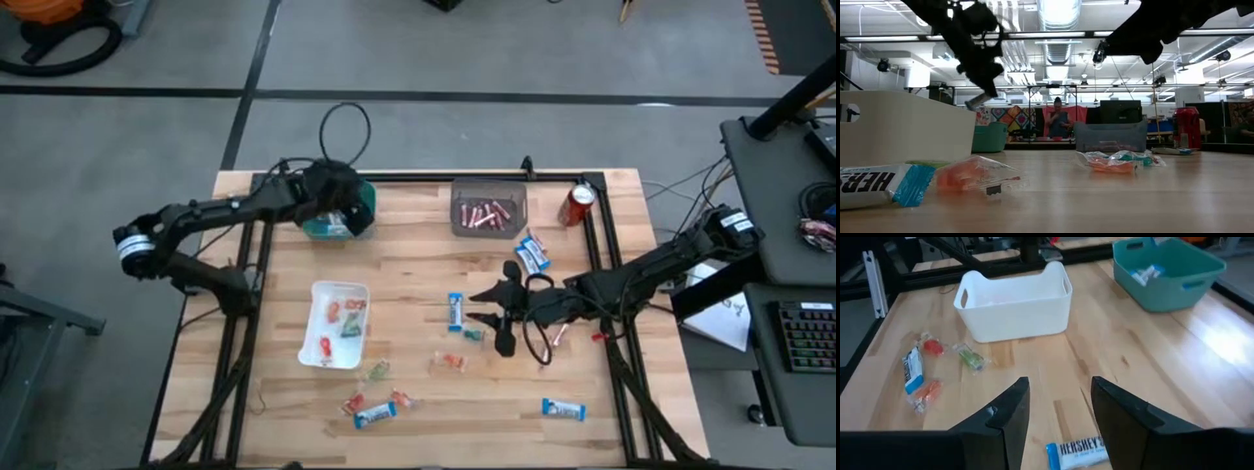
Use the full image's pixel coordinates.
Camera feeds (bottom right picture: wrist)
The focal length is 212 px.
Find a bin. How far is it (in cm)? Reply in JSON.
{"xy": [1167, 272], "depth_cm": 49.5}
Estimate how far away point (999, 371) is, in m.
0.335
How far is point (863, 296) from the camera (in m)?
0.538
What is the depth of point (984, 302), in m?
0.447
